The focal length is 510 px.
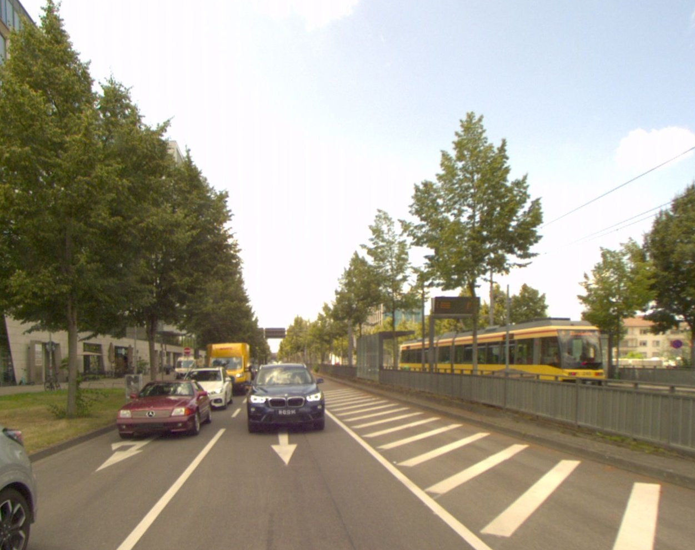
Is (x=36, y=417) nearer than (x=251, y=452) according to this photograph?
No

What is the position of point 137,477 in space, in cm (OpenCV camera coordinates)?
(-334, 315, 727)

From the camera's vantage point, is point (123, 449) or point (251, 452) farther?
point (123, 449)

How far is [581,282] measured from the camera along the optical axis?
93.8 ft

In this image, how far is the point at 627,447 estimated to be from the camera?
8134 mm

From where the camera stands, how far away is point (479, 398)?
1352 centimetres

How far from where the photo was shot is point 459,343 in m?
33.9

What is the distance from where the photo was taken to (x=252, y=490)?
637 cm

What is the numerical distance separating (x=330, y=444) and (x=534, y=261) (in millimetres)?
8067

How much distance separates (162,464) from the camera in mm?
8184

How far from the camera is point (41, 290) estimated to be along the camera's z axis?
39.0ft

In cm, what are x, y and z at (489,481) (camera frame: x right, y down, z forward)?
(194, 283, 677)

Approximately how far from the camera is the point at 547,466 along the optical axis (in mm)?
7777

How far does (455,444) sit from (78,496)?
6993 millimetres

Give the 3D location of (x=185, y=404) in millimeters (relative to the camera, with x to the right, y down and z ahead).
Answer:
(-3858, 3016, 11337)

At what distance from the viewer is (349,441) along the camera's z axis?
10368mm

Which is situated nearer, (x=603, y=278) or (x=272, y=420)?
(x=272, y=420)

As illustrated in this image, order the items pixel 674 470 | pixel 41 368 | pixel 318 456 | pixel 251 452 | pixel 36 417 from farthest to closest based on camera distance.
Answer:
pixel 41 368 → pixel 36 417 → pixel 251 452 → pixel 318 456 → pixel 674 470

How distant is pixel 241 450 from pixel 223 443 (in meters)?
1.02

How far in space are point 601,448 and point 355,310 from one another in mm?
26073

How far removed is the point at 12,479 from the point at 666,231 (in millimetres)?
42918

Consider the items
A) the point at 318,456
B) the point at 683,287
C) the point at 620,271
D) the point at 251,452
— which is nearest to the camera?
the point at 318,456

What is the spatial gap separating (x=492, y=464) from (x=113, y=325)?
2093cm
